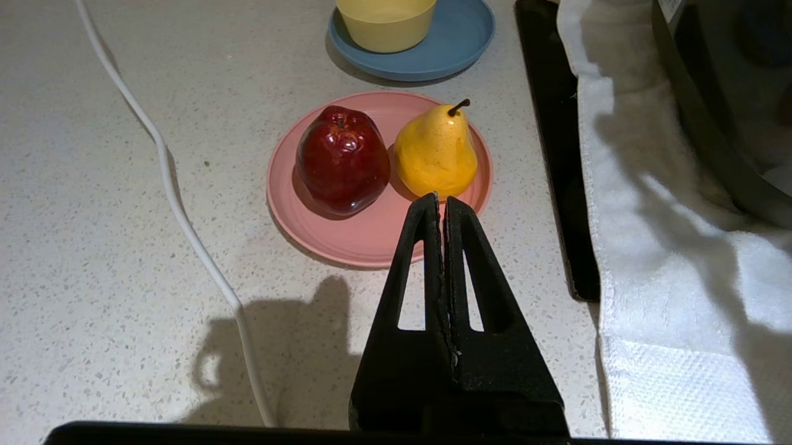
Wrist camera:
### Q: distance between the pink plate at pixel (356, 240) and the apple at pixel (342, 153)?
0.083 m

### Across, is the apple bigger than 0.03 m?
yes

